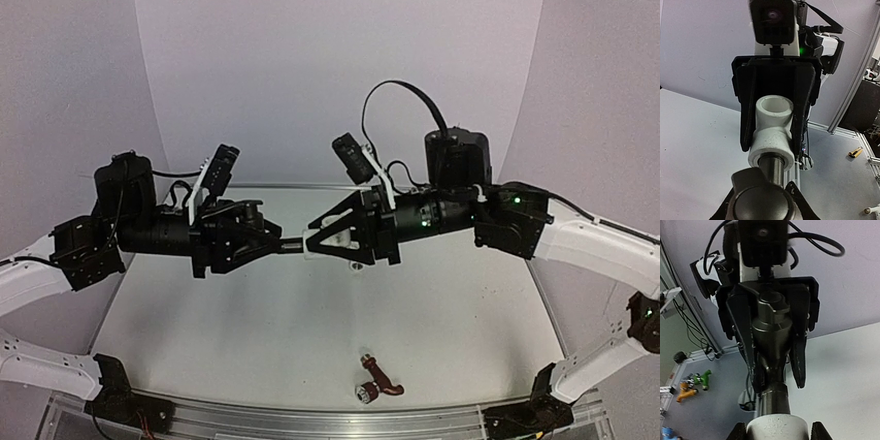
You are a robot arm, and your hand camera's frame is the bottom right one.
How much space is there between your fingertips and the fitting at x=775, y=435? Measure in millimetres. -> 17 mm
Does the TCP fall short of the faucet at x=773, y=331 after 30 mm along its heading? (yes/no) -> yes
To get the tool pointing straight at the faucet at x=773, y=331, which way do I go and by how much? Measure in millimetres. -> 6 mm to the left; 41 mm up
